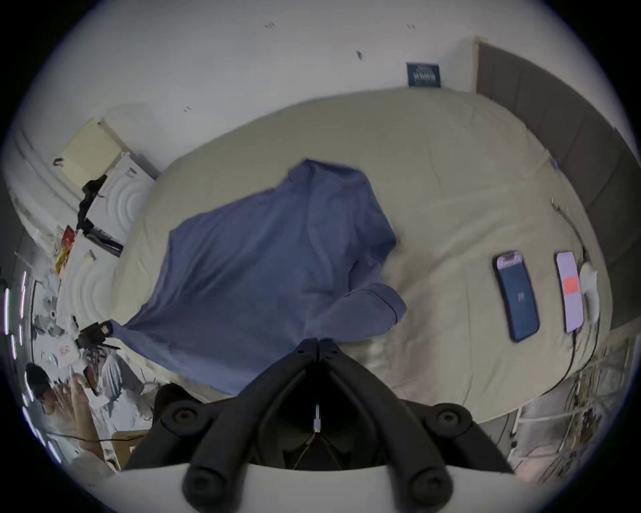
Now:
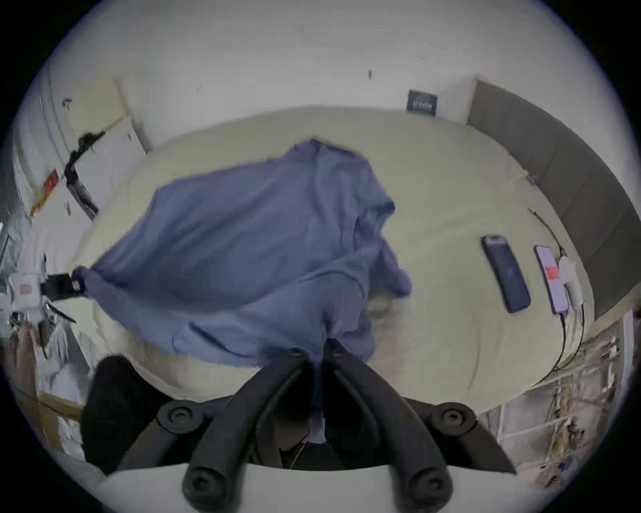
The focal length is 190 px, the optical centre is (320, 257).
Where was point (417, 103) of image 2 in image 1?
[418, 75]
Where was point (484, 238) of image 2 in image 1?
[496, 260]
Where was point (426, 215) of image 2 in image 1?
[433, 240]
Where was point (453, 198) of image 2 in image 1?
[465, 209]
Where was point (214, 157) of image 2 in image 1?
[217, 185]
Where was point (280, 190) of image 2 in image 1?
[283, 232]
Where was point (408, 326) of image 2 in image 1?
[405, 364]
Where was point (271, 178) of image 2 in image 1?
[272, 217]
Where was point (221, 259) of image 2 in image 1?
[242, 310]
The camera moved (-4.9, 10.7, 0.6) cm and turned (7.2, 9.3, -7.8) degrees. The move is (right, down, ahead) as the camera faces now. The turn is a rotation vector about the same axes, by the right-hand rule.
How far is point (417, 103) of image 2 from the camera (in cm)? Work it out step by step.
Same point in image 1: (418, 75)
Lens distortion: too large to triangulate
Depth ~ 73.6 cm
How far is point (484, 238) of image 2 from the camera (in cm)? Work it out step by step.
Same point in image 1: (496, 260)
Lens distortion: too large to triangulate
Depth ~ 26.5 cm
